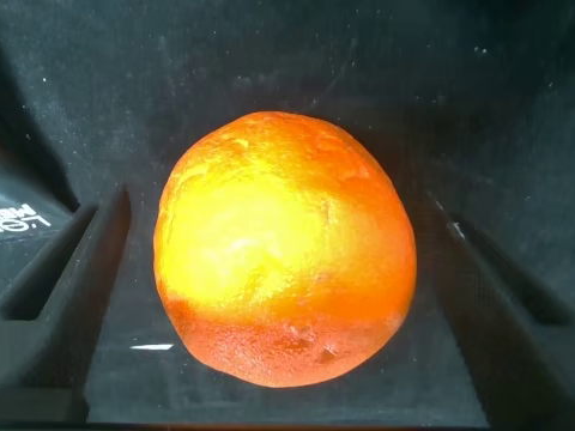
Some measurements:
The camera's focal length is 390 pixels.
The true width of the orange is 61 mm.
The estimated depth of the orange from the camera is 79 mm.
